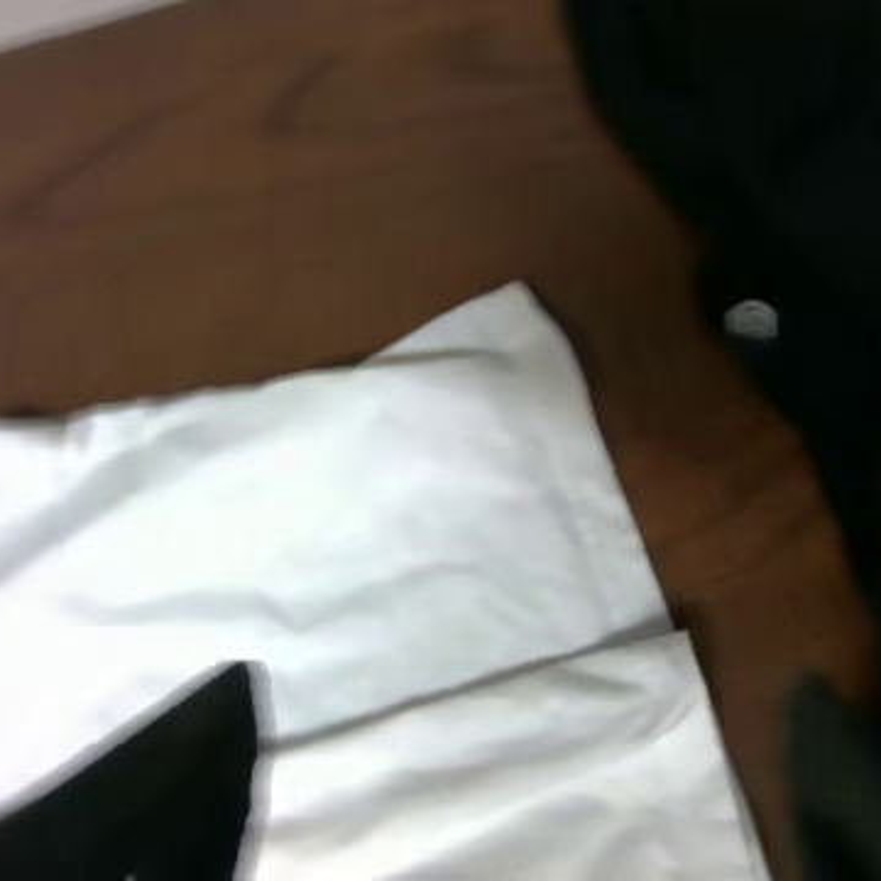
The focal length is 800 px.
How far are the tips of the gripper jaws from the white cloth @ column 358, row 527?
roughly 8.9 in
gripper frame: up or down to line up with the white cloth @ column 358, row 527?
down
